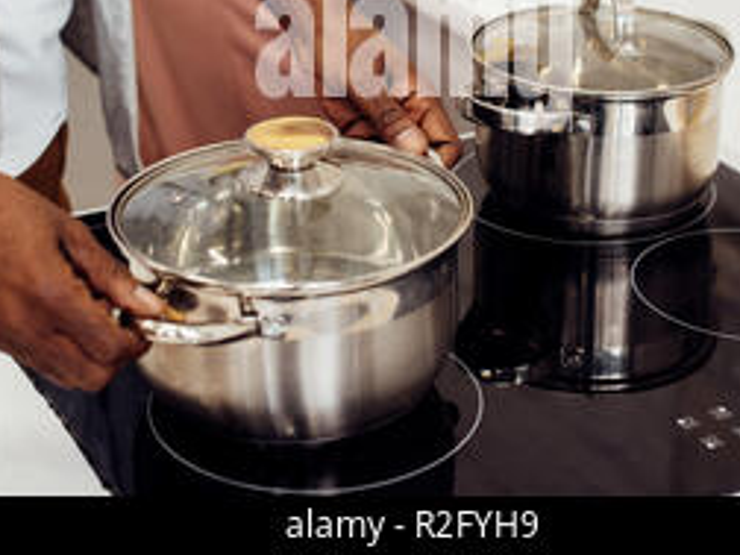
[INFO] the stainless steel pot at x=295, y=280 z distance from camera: 4.9ft
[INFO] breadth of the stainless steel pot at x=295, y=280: 0.7ft
